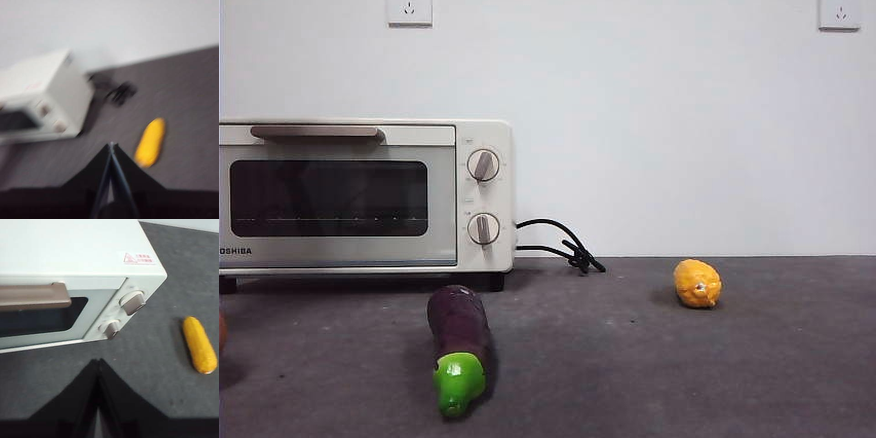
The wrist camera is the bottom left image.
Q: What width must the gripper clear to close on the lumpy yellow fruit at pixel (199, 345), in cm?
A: 4.7cm
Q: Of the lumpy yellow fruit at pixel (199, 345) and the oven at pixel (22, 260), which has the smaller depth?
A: the oven
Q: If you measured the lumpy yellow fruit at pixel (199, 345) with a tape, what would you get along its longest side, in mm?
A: 134mm
